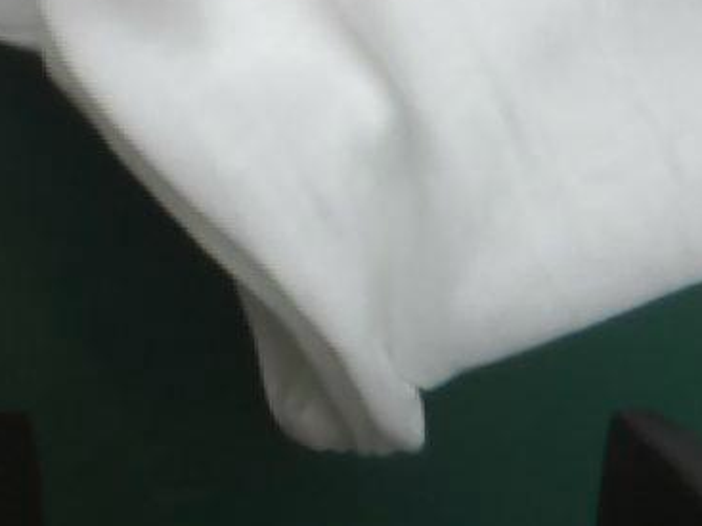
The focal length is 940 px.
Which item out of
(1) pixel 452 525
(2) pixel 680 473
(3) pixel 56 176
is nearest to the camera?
(2) pixel 680 473

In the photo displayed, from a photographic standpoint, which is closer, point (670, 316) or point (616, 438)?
point (616, 438)

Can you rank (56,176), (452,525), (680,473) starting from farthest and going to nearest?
(452,525) → (56,176) → (680,473)

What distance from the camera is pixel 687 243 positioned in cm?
14.9

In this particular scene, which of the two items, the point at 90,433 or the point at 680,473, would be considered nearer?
the point at 680,473

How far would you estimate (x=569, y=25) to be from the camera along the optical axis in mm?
137

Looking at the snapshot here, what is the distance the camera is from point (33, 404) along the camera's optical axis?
0.480 feet

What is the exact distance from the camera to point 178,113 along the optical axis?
0.12 m

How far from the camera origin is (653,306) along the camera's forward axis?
0.16m

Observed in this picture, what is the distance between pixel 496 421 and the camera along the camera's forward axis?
16.2 centimetres

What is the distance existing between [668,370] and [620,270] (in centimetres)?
2.6

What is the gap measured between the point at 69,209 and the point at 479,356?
0.07m

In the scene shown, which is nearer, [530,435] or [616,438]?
[616,438]

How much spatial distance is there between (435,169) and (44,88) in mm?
56

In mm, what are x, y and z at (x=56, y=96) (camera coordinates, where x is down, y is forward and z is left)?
(-23, 129, 41)

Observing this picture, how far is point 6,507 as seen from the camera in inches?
4.20

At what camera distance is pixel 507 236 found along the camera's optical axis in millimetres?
144

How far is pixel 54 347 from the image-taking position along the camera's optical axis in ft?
0.47

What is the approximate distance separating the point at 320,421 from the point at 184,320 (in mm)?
26

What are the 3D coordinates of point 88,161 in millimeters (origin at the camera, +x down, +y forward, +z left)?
(-14, 133, 37)

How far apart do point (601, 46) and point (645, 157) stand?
0.060 ft

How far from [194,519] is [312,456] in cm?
2.3

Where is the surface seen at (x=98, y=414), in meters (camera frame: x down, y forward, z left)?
(0.024, 0.149, 0.040)
